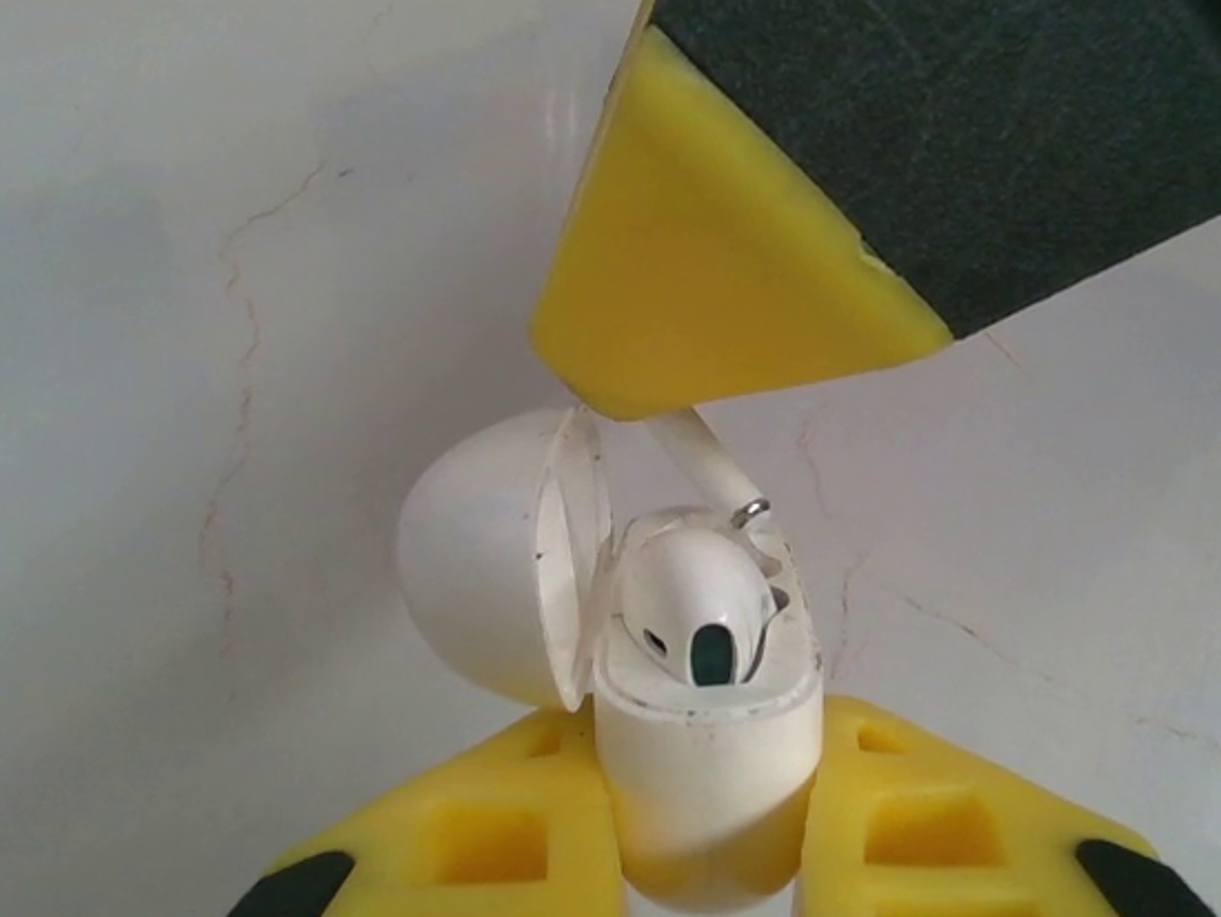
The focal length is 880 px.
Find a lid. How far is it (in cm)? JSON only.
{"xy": [505, 525], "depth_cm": 7.0}
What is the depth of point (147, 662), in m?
0.192
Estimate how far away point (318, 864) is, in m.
0.060
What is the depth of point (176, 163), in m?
0.327
